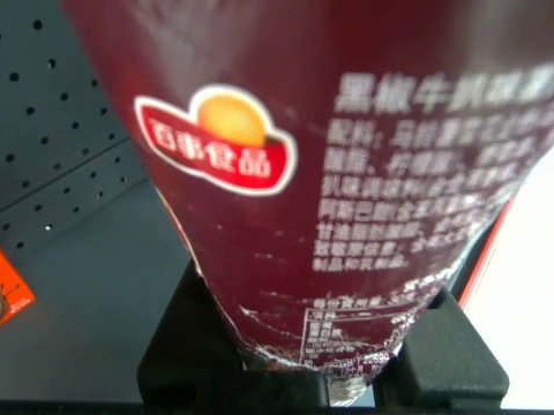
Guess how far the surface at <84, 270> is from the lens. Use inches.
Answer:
11.8 in
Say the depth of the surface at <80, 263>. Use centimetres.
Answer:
30.3 cm
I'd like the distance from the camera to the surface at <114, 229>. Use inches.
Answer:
12.9 in
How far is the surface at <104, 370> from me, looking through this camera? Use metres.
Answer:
0.257 m
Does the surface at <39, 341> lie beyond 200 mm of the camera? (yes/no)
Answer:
yes
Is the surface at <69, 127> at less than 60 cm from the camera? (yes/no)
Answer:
yes
